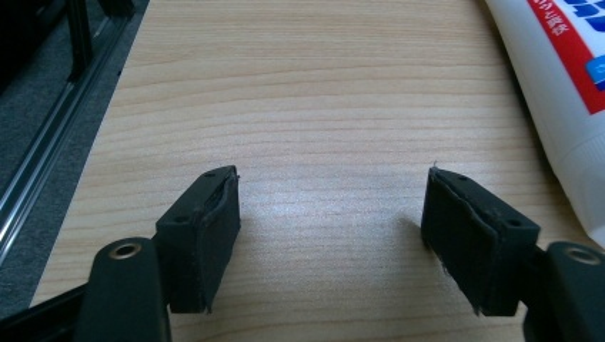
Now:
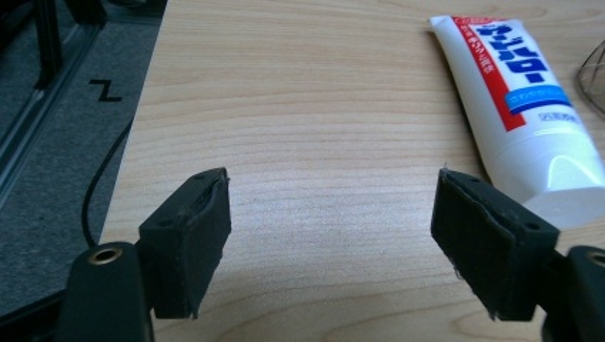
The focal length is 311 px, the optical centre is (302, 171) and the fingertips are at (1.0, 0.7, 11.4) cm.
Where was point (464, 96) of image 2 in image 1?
[520, 69]
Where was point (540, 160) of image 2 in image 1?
out of view
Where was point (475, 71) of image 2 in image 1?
[540, 34]
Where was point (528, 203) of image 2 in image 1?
out of view
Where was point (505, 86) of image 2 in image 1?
[587, 50]
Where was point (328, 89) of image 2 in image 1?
[343, 65]
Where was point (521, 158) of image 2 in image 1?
out of view
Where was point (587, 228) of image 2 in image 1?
out of view
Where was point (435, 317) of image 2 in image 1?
out of view
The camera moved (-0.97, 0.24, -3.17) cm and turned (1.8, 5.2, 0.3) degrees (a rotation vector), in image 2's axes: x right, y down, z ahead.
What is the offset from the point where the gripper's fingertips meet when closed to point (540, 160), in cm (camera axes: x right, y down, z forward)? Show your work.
In image 1: out of view, so can't triangulate
Estimated depth ≈ 12.2 cm
Right of the camera = (x - centre x) × depth / focal length = (540 - 302) × 12.2 / 311 = 9.3 cm
Down from the camera = (y - centre y) × depth / focal length = (160 - 171) × 12.2 / 311 = -0.4 cm
From the fingertips = (right, down, depth) - fingertips = (9.3, -0.4, 12.2) - (1.0, 0.7, 11.4) = (8.3, -1.1, 0.8) cm
Between the fingers? no
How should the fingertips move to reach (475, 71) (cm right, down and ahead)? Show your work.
In image 1: (540, 34)
Lens distortion: small
With the camera's turn undone = (540, 34) rotated by (-1.8, -5.2, -0.3) degrees = (495, 52)
Parallax in x = 495 - 475 = 20 px
Pixels from centre = 495 - 302 = 193 px
Depth = (focal length × move right - pixels from centre × move ahead) / parallax = (311 × (-0.97) - 193 × (-3.17)) / 20 = (-301.67 - (-611.81)) / 20 = 310.14 / 20 = 15.5 cm
Right of the camera = (x - centre x) × depth / focal length = (475 - 302) × 15.5 / 311 = 8.6 cm
Down from the camera = (y - centre y) × depth / focal length = (71 - 171) × 15.5 / 311 = -5.0 cm
From the fingertips = (right, down, depth) - fingertips = (8.6, -5.0, 15.5) - (1.0, 0.7, 11.4) = (7.6, -5.7, 4.1) cm
Between the fingers? no
